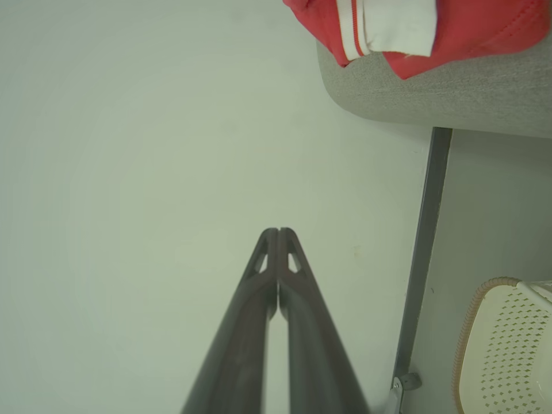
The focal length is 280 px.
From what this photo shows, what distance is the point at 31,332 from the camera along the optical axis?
637 millimetres

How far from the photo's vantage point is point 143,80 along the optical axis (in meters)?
0.508

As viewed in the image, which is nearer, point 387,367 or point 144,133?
point 144,133

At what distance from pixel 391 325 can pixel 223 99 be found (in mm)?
740

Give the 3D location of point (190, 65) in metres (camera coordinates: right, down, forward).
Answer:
(-0.144, -0.242, 0.510)

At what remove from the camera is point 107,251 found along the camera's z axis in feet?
1.979

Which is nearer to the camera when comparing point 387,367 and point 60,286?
point 60,286

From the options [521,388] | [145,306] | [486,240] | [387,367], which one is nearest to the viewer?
[521,388]

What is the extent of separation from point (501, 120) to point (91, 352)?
88.5 cm

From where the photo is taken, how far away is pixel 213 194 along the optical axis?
0.597 m

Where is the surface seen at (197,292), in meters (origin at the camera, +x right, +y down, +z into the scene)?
(-0.186, 0.204, 0.673)

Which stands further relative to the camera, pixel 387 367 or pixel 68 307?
pixel 387 367

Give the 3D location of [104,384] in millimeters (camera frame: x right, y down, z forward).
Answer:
(-454, 470, 723)

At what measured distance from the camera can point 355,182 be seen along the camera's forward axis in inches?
24.51

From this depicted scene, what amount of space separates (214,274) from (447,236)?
0.561 meters

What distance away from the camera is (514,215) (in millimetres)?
472

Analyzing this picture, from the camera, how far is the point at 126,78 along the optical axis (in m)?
0.503

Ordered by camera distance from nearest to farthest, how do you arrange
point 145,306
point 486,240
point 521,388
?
point 521,388
point 486,240
point 145,306

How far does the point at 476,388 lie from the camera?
1.427 ft

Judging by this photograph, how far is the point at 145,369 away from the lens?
72.4 cm

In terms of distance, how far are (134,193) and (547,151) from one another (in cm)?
71.8

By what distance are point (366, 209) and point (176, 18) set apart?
510 millimetres

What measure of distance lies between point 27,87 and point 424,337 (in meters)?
1.051
